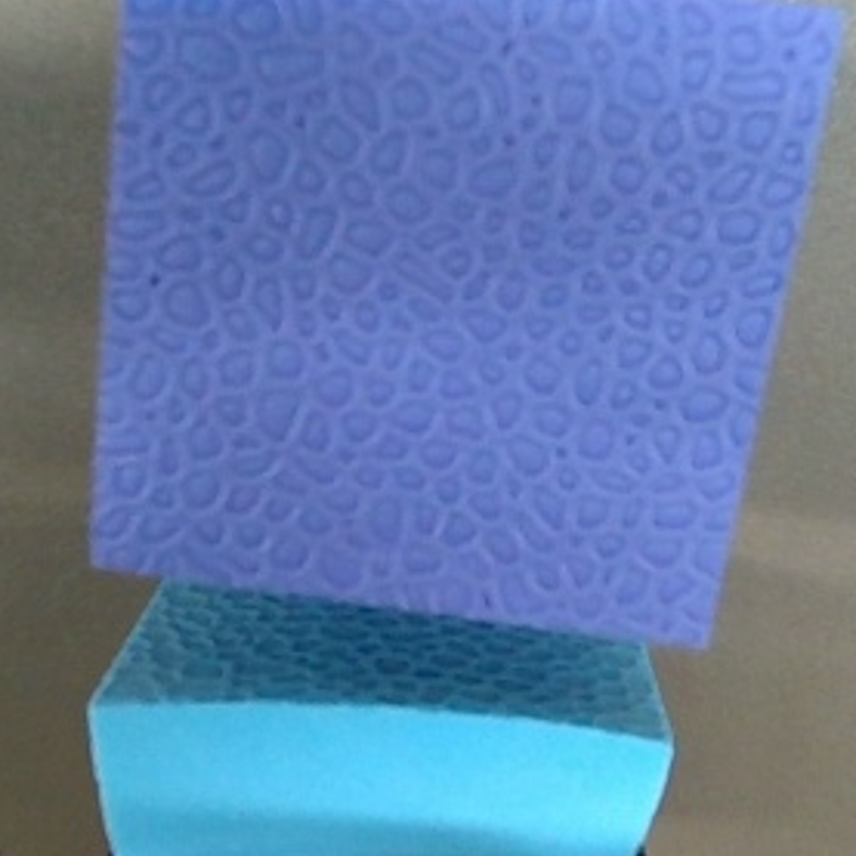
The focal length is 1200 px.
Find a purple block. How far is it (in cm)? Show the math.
Position in the image: (452, 217)
Endpoints: (108, 238), (776, 325)
Span in the image = √((776 − 108)² + (325 − 238)²) = 674 px
Actual span ≈ 5.7 cm
Distance = focal length × actual span ÷ span in the image = 1200 × 5.7 ÷ 674 = 10.1 cm
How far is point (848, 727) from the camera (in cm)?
18.7
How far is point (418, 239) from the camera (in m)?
0.101
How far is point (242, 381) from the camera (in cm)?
10.5
